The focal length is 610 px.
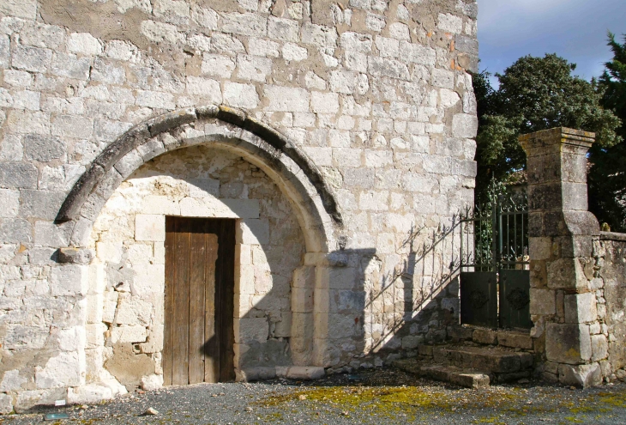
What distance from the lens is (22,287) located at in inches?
197

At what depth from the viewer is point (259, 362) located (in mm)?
6230

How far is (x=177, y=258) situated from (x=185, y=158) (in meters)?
0.98

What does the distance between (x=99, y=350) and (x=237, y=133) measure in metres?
2.35

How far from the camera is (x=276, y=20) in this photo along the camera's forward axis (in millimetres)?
6207

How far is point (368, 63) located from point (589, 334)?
11.5ft

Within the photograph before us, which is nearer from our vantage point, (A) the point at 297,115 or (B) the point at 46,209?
(B) the point at 46,209

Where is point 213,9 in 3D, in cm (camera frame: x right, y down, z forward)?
(-97, -197, 596)

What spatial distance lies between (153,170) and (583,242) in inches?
162

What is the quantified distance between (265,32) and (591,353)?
4391 millimetres

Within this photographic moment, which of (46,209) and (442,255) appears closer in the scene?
(46,209)

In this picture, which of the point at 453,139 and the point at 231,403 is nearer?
the point at 231,403

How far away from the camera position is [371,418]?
15.3 ft

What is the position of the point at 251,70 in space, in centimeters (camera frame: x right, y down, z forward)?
(-61, -140, 607)

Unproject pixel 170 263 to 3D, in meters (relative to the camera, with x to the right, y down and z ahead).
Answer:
(-1.40, 0.49, 5.99)

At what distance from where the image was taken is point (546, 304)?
5.86m

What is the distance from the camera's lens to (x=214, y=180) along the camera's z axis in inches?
241

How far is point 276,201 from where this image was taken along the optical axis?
252 inches

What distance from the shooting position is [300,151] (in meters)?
6.18

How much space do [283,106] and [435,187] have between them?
1.99 metres

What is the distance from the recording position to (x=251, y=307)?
20.4ft
